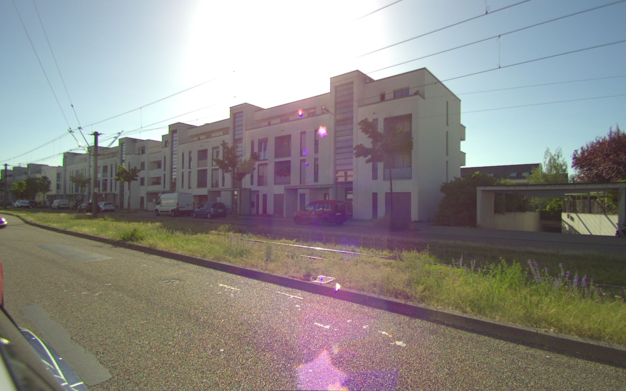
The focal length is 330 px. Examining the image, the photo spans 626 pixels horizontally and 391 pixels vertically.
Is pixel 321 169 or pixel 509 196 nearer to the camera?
pixel 509 196

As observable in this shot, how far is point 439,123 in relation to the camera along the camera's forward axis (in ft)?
96.4

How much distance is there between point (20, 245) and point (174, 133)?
141 ft

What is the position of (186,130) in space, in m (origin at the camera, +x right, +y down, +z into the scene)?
(-18.74, -9.51, 50.01)

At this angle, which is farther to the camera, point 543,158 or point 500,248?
point 543,158

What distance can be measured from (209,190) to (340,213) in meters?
21.5

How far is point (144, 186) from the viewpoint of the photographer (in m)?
59.0

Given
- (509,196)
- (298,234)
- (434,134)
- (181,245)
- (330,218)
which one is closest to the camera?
(181,245)

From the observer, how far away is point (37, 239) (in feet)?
40.4

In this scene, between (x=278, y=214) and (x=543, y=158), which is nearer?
(x=278, y=214)

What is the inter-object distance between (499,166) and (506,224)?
50649mm

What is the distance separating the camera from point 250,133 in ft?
126

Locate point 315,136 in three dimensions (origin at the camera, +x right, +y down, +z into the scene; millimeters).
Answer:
(718, -5604, 32293)

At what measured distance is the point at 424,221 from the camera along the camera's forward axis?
26.4m

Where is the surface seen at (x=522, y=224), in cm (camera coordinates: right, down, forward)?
(1864, 250, 2831)

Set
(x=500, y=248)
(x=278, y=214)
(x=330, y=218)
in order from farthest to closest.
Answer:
(x=278, y=214) → (x=330, y=218) → (x=500, y=248)

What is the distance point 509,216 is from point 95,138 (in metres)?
34.2

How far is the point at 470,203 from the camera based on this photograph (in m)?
21.3

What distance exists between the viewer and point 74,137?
26900 millimetres

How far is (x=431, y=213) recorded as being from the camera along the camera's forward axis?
90.8 ft

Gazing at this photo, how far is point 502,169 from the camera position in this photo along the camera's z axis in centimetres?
6684

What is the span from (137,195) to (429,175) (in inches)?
2083

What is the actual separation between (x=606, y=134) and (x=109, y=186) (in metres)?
74.1
